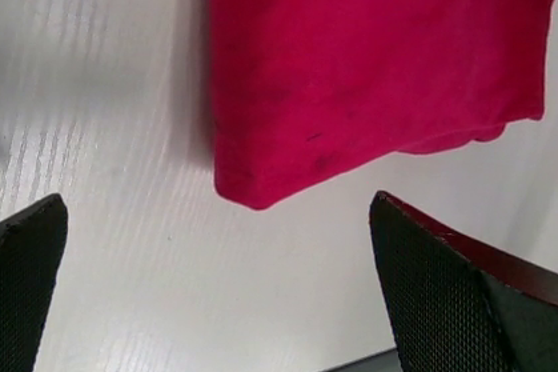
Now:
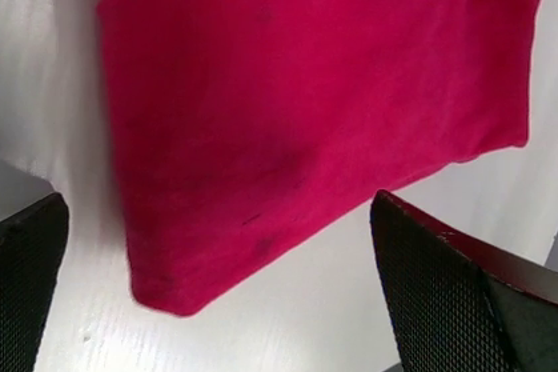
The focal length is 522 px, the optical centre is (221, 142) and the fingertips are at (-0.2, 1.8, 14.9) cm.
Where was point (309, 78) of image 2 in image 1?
[360, 33]
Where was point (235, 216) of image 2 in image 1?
[303, 131]
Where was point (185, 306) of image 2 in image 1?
[260, 200]
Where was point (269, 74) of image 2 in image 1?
[331, 25]
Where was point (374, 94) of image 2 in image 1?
[411, 54]
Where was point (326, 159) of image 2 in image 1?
[374, 100]
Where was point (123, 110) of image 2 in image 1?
[224, 36]
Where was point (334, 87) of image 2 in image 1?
[379, 44]
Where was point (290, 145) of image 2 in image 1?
[346, 82]
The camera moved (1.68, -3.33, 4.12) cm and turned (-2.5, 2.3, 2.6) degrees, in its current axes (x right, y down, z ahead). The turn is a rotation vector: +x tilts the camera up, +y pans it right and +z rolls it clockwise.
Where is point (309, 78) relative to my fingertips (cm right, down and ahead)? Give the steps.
Same point in image 1: (360, 33)
Lens distortion: small
With the camera's turn undone = (360, 33) rotated by (2.5, -2.3, -2.6) degrees = (334, 4)
Disparity in y = 4 - 78 = -74 px
Pixels from centre = 4 - 142 = -138 px
Depth = (focal length * move down - pixels from centre * move ahead) / disparity = (522 * (-3.33) - (-138) * 4.12) / (-74) = (-1738.26 - (-568.56)) / (-74) = -1169.7 / (-74) = 15.8 cm
Right of the camera = (x - centre x) * depth / focal length = (309 - 221) * 15.8 / 522 = 2.7 cm
Down from the camera = (y - centre y) * depth / focal length = (78 - 142) * 15.8 / 522 = -1.9 cm
From the fingertips = (right, down, depth) - fingertips = (2.7, -1.9, 15.8) - (-0.2, 1.8, 14.9) = (2.9, -3.7, 0.9) cm
If I closed now, would that point be between the fingertips? no
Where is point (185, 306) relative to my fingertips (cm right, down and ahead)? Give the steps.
Same point in image 1: (260, 200)
Lens distortion: small
With the camera's turn undone = (260, 200) rotated by (2.5, -2.3, -2.6) degrees = (241, 176)
Disparity in y = 176 - 306 = -130 px
Pixels from centre = 176 - 142 = 34 px
Depth = (focal length * move down - pixels from centre * move ahead) / disparity = (522 * (-3.33) - 34 * 4.12) / (-130) = (-1738.26 - 140.08) / (-130) = -1878.34 / (-130) = 14.4 cm
Right of the camera = (x - centre x) * depth / focal length = (185 - 221) * 14.4 / 522 = -1.0 cm
Down from the camera = (y - centre y) * depth / focal length = (306 - 142) * 14.4 / 522 = 4.5 cm
From the fingertips = (right, down, depth) - fingertips = (-1.0, 4.5, 14.4) - (-0.2, 1.8, 14.9) = (-0.8, 2.7, -0.5) cm
If I closed now, would that point be between the fingertips? maybe
